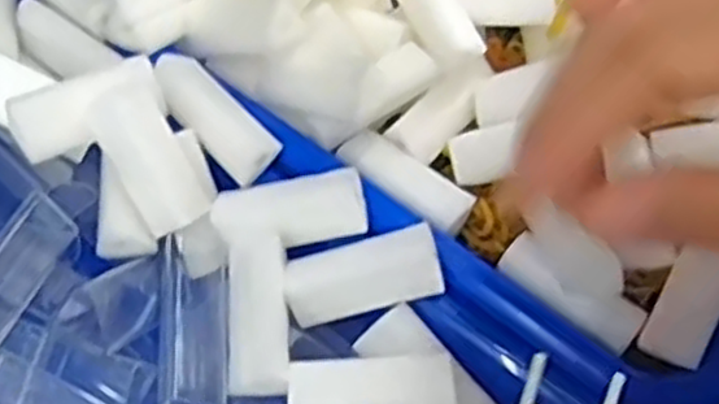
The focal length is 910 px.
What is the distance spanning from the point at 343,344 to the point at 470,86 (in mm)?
97

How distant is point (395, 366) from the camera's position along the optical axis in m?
0.25

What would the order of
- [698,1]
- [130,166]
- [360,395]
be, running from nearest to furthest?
1. [698,1]
2. [360,395]
3. [130,166]

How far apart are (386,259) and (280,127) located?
57 mm

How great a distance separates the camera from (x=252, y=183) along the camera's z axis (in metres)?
0.28

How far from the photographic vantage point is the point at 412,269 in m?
0.27

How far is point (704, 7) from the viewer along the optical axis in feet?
0.61

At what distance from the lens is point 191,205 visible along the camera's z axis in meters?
0.27

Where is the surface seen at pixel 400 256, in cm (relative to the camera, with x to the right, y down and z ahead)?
(1.2, 1.6, 26.8)

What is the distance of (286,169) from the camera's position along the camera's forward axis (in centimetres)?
28.6

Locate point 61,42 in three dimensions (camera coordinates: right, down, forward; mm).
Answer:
(-99, -53, 302)

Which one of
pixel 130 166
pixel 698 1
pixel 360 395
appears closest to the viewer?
pixel 698 1

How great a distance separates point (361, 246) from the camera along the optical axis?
0.27m

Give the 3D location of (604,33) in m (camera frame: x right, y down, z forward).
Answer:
(0.052, -0.036, 0.194)

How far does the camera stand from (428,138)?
0.30 m

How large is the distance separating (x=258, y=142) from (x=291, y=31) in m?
0.04

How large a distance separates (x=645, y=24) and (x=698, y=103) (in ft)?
0.07

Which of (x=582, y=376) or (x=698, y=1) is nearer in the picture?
(x=698, y=1)

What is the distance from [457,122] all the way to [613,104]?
0.373ft

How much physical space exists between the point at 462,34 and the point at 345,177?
66 mm

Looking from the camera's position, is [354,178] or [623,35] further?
[354,178]

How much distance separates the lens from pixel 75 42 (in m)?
0.30

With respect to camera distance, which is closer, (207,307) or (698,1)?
(698,1)
